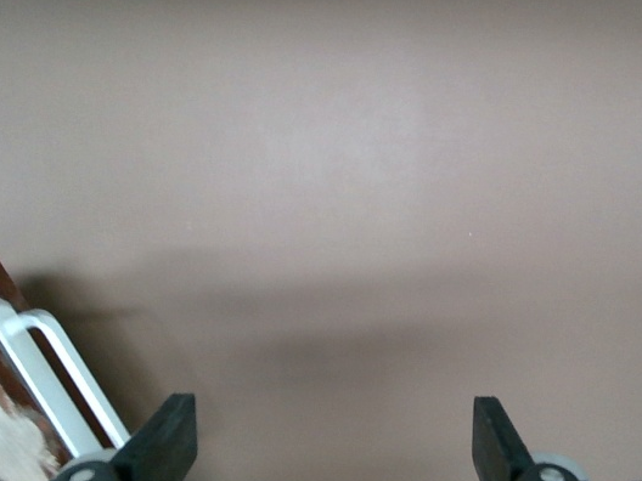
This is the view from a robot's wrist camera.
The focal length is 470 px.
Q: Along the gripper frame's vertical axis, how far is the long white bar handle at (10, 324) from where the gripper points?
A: Down 6.9 centimeters.
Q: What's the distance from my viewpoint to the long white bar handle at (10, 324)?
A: 40.2 centimeters.
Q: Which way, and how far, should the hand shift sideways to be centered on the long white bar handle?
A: Left 29.2 centimeters.
